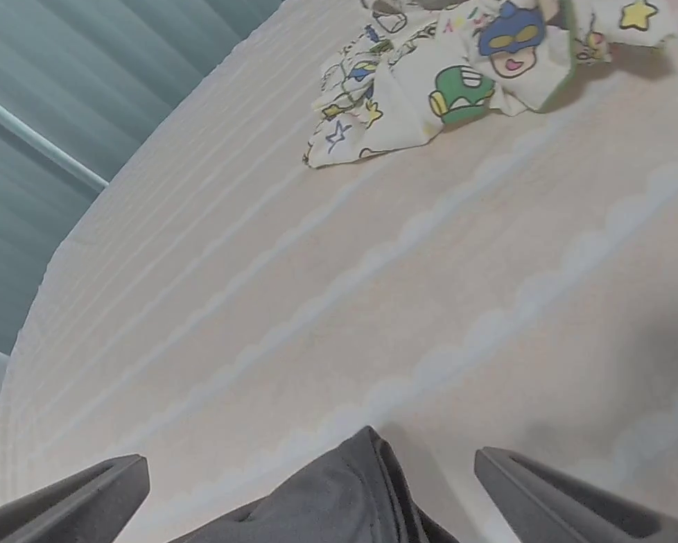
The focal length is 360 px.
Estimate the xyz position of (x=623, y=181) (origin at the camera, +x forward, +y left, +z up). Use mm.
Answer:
(152, -142, 45)

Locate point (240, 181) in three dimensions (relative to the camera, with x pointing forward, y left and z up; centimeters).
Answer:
(39.5, 11.1, 10.3)

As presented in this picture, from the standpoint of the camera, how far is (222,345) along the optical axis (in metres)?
0.263

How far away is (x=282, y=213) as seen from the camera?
1.003 feet

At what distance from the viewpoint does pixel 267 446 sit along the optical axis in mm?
193

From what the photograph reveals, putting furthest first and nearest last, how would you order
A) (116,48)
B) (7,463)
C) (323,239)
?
(116,48), (7,463), (323,239)

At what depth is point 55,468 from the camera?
339 millimetres

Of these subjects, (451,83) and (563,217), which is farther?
(451,83)

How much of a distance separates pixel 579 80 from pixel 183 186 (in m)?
0.507

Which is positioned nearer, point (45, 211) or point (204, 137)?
point (204, 137)

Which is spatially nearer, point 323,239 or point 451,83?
point 451,83

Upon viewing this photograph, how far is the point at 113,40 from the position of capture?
103.0 cm

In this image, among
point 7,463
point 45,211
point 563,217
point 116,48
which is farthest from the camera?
point 45,211

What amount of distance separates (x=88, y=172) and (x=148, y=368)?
143.6 cm

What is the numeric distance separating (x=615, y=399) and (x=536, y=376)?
1.32 inches

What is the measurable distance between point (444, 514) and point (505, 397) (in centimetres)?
5.5

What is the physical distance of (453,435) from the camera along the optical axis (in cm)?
14.5

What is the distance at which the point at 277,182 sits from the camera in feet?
1.114

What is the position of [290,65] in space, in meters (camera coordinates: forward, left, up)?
(0.520, 0.072, 0.325)

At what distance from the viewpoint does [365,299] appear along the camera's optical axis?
20.9 cm

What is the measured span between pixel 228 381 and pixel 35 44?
60.38 inches

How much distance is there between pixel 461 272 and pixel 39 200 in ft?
5.996

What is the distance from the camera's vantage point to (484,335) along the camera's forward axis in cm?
16.0
